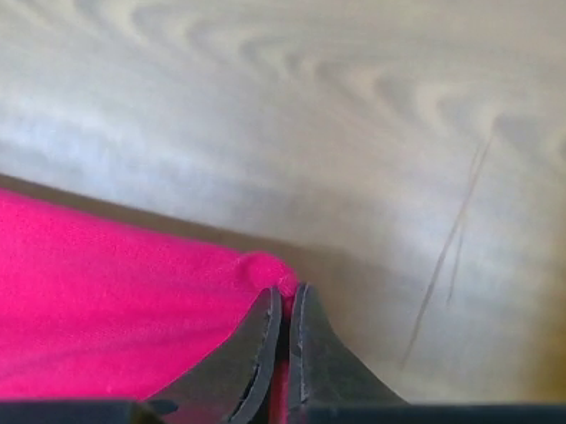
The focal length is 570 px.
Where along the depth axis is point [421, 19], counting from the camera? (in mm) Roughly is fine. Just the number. 189
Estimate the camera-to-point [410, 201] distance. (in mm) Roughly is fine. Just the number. 191
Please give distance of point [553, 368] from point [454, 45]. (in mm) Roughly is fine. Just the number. 116
